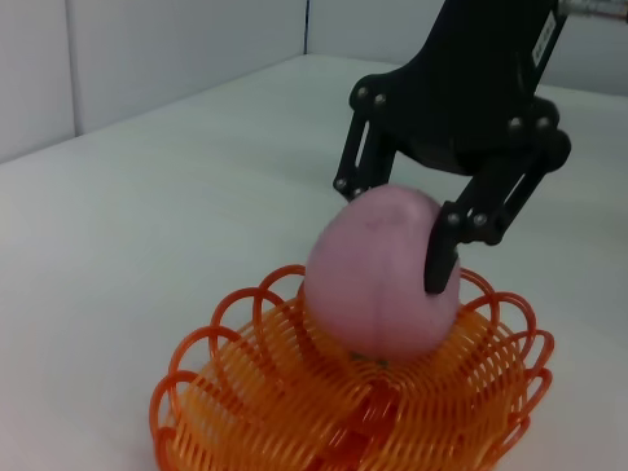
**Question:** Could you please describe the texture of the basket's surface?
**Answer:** Woven-looking, with open slats

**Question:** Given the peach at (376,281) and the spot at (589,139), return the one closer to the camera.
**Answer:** The peach at (376,281)

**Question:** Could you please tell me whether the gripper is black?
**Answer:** Yes, the gripper is black.

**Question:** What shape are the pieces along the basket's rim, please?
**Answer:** Rounded loops

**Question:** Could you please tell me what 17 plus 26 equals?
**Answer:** 17 plus 26 equals 43.

